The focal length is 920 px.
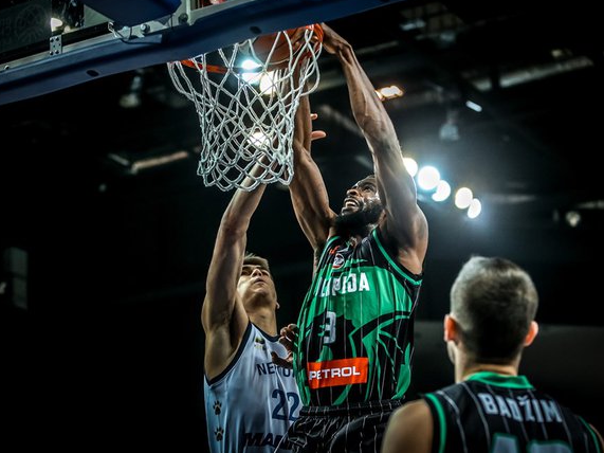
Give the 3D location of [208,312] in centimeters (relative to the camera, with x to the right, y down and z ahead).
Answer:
(-46, 43, 460)

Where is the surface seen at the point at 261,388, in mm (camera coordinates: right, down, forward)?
(-195, 790, 4477)

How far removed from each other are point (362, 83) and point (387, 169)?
0.47 metres

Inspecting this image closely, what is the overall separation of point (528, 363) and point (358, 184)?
17.7 feet

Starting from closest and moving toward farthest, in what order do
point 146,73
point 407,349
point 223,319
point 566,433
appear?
point 566,433
point 407,349
point 223,319
point 146,73

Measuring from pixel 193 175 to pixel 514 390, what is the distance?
24.7ft

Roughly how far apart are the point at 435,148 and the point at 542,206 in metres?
1.66

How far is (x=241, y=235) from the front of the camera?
4.66 metres

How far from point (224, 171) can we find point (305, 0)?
107 centimetres

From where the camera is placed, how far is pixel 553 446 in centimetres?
236

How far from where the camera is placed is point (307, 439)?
12.2ft

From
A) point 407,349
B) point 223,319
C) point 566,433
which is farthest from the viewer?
point 223,319

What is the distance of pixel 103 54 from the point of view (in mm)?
3530

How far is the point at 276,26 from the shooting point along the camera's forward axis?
3282 mm

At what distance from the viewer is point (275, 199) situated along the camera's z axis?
9.81 m

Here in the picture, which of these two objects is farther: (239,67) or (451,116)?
(451,116)

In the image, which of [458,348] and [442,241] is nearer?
[458,348]

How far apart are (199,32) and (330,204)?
19.7 feet

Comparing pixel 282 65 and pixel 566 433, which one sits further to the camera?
pixel 282 65

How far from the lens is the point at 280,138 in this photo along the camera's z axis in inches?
159

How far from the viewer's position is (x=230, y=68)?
12.7ft

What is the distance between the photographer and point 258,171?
468 cm

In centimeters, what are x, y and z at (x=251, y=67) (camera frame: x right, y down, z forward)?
(-22, -70, 403)
